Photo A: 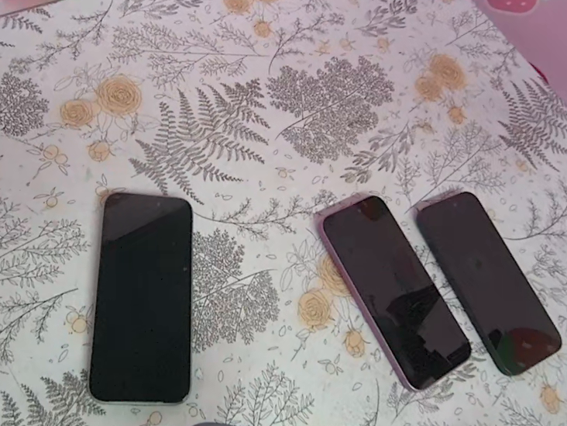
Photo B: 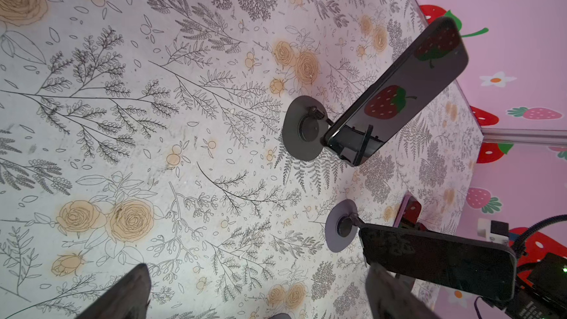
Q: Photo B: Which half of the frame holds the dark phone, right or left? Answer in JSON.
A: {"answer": "right"}
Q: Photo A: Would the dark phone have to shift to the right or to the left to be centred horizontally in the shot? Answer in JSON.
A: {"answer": "right"}
